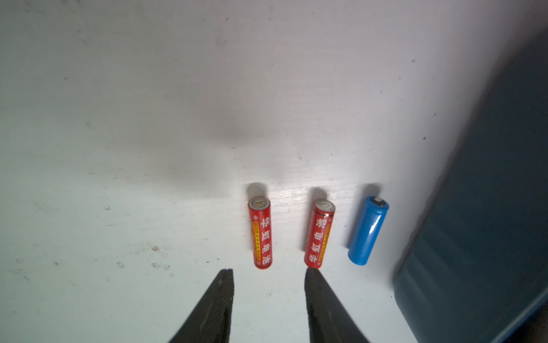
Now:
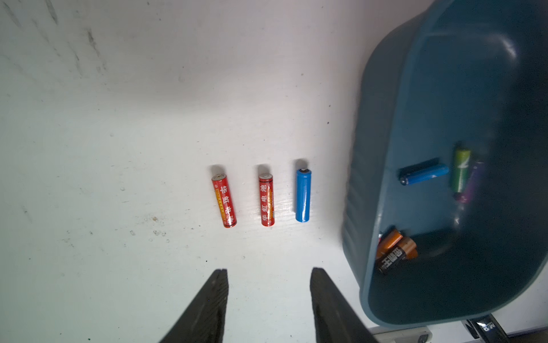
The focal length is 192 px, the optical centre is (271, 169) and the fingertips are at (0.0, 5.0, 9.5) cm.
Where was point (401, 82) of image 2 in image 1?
out of view
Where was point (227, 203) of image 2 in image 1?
[266, 236]
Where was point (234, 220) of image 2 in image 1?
[271, 259]
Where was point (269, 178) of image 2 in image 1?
[330, 209]
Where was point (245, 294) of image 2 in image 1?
[263, 331]
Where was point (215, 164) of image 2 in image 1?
[253, 182]
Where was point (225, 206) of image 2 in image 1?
[262, 239]
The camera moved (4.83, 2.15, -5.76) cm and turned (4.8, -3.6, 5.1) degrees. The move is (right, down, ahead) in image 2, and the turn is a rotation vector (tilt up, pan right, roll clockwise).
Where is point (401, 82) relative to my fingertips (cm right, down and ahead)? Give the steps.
Same point in image 1: out of view, so can't triangulate
Estimated depth: about 10.3 cm
Right of the camera: about 7.0 cm
Down from the camera: about -4.4 cm
From the fingertips = (right, down, depth) - fingertips = (7.0, -4.4, 10.3) - (0.0, 5.0, 9.5) = (7.0, -9.4, 0.8) cm
Between the fingers? no
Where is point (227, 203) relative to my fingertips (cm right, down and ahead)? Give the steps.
Same point in image 1: (266, 236)
Lens distortion: small
With the camera's turn undone = (266, 236) rotated by (-4.8, 3.6, -5.1) degrees = (285, 254)
Disparity in x = 285 - 227 = 58 px
Pixels from centre = 285 - 271 = 14 px
Depth = (focal length * move right - pixels from centre * move ahead) / disparity = (192 * 4.83 - 14 * (-5.76)) / 58 = (927.36 - (-80.64)) / 58 = 1008 / 58 = 17.4 cm
Right of the camera: about -4.0 cm
Down from the camera: about 2.9 cm
From the fingertips = (right, down, depth) - fingertips = (-4.0, 2.9, 17.4) - (0.0, 5.0, 9.5) = (-4.0, -2.1, 7.9) cm
Between the fingers? no
